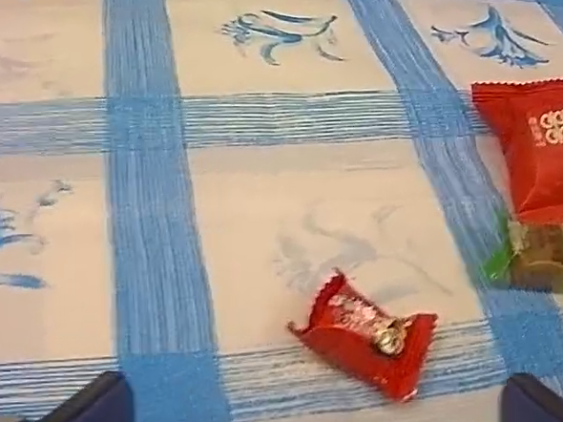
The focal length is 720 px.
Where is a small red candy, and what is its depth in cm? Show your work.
Position in the image: (384, 349)
Opposite edges: (311, 311), (423, 361)
Apparent span = √((423 - 311)² + (361 - 311)²) = 123 px
True span ≈ 3.6 cm
Distance = focal length × true span / apparent span = 720 × 3.6 / 123 = 21.1 cm
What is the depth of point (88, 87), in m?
0.269
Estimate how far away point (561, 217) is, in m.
0.256
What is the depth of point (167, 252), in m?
0.224
